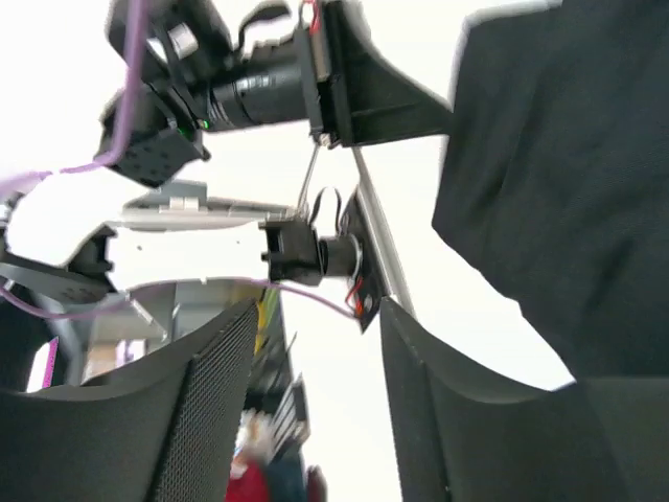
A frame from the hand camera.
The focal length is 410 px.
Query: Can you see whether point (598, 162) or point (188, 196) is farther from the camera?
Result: point (188, 196)
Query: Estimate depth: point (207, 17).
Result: approximately 27.4 centimetres
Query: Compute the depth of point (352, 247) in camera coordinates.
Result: approximately 60.5 centimetres
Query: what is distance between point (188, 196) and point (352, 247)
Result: approximately 45.4 centimetres
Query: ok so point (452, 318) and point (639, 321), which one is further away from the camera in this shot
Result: point (452, 318)
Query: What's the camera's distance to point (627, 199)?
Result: approximately 20.4 centimetres
